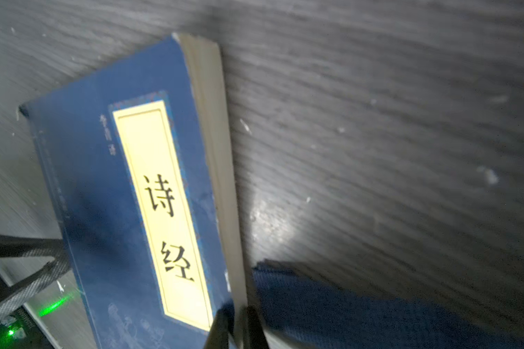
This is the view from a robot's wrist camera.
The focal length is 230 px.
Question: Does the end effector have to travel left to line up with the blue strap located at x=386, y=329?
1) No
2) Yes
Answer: 1

